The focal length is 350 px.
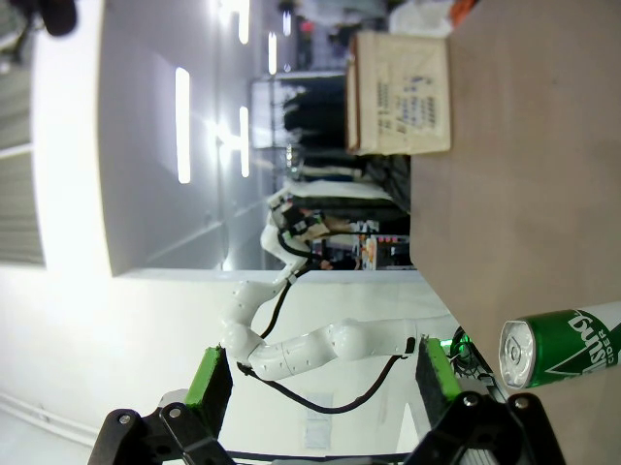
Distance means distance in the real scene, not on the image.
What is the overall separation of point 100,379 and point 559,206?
268.1cm

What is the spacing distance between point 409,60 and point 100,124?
6.032ft

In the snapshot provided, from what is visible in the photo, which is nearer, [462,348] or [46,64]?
[462,348]

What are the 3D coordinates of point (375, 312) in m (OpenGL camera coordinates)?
(0.363, -0.425, -2.016)

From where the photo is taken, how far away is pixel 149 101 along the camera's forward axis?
228.7 centimetres

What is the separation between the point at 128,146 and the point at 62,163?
467 millimetres

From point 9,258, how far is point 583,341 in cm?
347.4

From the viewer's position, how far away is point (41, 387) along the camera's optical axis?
211.8 centimetres

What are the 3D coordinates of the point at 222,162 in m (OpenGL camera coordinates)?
(-1.003, 0.855, -3.734)

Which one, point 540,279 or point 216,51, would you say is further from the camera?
point 216,51

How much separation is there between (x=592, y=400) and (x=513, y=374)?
15.1cm

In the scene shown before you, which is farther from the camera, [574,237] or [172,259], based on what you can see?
[172,259]

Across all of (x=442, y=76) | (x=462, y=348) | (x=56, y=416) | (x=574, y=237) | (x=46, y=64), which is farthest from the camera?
(x=56, y=416)

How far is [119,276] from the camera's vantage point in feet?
6.286

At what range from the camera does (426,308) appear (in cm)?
199.4

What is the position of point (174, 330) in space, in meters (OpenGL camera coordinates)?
(-0.827, -0.539, -1.936)

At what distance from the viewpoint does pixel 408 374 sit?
77.83 inches

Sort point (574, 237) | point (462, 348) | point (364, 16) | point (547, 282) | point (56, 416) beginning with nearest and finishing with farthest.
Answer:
point (574, 237) → point (547, 282) → point (462, 348) → point (56, 416) → point (364, 16)

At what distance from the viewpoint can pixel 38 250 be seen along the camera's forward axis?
219.7cm

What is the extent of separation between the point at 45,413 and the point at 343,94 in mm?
3444

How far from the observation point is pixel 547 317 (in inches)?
7.45

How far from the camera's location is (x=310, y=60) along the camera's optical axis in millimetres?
3429

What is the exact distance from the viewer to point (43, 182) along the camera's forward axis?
177.9cm
